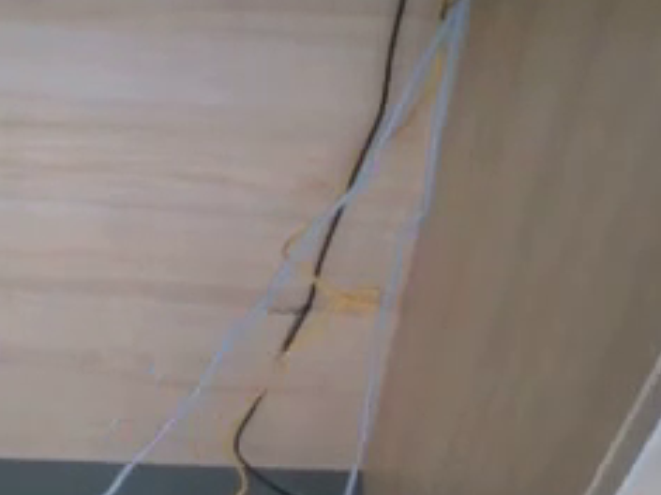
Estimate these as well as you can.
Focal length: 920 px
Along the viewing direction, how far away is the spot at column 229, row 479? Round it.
119 centimeters.
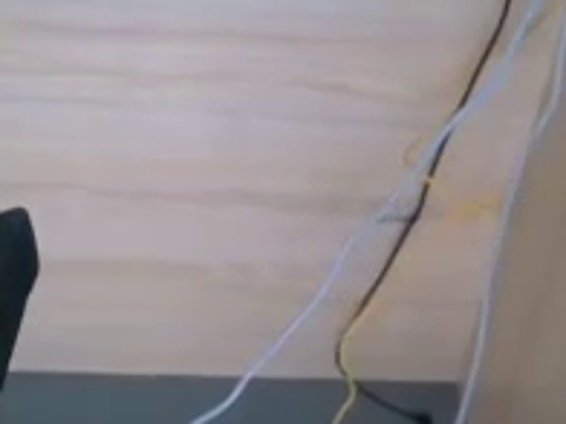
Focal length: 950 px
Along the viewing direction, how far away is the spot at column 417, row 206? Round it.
106 centimeters.
